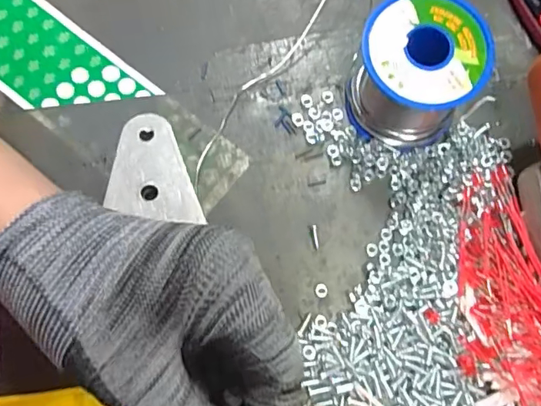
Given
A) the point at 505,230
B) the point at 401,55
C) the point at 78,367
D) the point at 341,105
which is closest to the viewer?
the point at 78,367

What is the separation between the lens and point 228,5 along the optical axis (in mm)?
332

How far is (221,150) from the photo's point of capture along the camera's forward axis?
30.5 cm

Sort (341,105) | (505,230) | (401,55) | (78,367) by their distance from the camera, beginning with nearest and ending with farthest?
1. (78,367)
2. (401,55)
3. (505,230)
4. (341,105)

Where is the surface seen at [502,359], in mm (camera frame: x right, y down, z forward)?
(122, 82, 255)

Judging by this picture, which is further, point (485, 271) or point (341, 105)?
point (341, 105)

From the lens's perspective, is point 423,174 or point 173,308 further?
point 423,174

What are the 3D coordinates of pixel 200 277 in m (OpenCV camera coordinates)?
(-0.024, 0.026, 0.171)

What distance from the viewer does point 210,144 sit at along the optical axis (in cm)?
30.5

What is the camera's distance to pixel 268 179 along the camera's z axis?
0.984 ft

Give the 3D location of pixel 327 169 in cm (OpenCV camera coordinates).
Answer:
(3.5, -2.0, 30.2)

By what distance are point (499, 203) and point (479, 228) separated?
0.069 ft

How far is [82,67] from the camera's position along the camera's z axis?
0.321m

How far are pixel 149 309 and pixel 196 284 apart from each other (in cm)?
1.7

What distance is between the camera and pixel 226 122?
309 mm

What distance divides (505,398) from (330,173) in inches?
6.20

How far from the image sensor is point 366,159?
11.81 inches

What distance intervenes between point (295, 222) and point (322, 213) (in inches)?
0.65

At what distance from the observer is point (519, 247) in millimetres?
277

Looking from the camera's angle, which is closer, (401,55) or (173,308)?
(173,308)

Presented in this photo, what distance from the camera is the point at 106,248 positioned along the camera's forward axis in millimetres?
178
